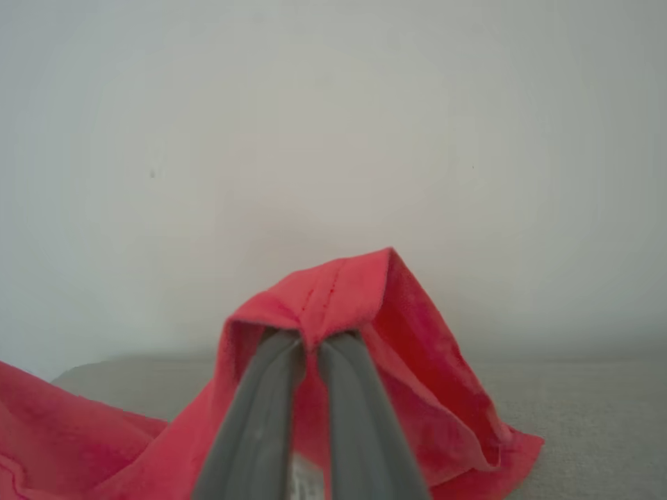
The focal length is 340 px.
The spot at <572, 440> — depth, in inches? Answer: 9.8 in.
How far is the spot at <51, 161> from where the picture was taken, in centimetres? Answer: 44.3 cm.
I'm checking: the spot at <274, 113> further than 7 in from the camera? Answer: Yes.
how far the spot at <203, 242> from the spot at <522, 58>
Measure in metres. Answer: 0.391 m.
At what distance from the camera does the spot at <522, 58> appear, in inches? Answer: 11.2 in.
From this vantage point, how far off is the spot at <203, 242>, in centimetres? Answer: 44.8 cm.
